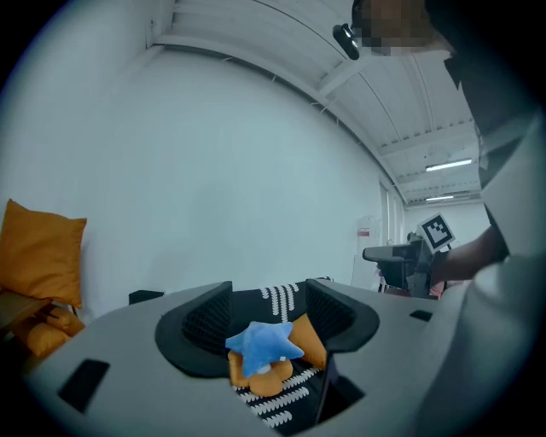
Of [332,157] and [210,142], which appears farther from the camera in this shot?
[332,157]

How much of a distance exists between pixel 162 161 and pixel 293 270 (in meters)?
1.15

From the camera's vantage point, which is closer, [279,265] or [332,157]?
[279,265]

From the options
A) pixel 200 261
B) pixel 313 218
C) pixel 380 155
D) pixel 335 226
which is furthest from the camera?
pixel 380 155

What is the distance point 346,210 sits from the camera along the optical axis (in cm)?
140.0

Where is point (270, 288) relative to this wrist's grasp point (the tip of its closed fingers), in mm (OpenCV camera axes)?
(3, 423, 713)

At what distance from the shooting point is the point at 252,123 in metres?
0.89

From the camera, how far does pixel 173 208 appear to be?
23.91 inches

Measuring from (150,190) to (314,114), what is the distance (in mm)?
1845

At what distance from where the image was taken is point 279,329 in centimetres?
48.4

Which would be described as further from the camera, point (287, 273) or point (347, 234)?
point (347, 234)

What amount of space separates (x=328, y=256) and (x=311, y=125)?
144.2 centimetres

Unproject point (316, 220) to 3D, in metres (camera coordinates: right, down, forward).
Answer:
(0.430, 0.016, 1.122)

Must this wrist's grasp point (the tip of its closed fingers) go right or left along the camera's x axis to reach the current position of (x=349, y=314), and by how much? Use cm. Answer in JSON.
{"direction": "right", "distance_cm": 3.1}

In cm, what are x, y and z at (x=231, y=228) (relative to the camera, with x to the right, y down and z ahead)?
(-22.7, 5.7, 75.9)

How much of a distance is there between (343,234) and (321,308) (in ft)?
4.89

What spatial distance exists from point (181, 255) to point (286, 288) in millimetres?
718

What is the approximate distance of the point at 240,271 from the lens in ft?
2.48

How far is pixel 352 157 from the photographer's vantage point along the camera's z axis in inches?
65.40

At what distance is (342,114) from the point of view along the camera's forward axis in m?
1.33

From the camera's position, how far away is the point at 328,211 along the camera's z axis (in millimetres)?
1214

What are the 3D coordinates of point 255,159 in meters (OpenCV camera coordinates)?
(-0.099, -0.430, 0.876)

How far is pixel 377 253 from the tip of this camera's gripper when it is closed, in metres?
0.21

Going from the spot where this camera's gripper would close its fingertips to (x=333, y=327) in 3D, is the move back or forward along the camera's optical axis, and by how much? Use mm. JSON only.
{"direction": "back", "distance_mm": 53}

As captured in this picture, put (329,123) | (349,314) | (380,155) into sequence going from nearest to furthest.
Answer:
1. (349,314)
2. (329,123)
3. (380,155)

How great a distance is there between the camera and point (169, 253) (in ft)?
1.90

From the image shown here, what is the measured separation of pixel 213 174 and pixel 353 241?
5.437 ft
